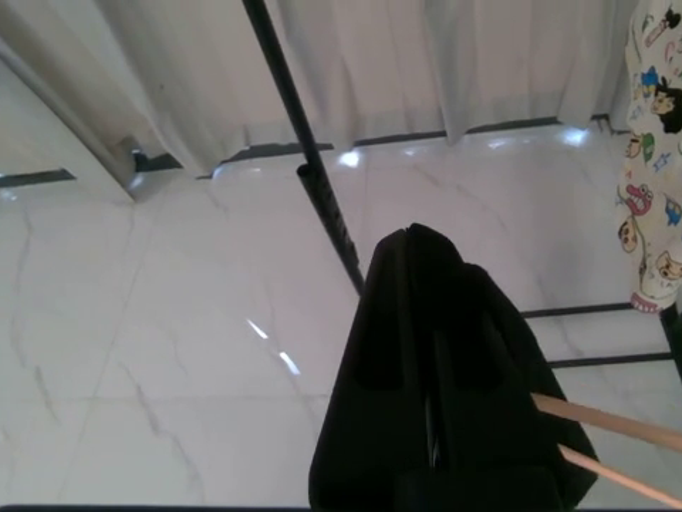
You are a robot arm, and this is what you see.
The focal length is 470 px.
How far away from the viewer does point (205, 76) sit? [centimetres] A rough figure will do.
153 centimetres.

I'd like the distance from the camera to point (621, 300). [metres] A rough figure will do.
1.17 metres.

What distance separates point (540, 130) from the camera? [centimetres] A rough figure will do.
154 centimetres.

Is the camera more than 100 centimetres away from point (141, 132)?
Yes.

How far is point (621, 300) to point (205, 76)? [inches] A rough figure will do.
56 inches.

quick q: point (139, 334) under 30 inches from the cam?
No.

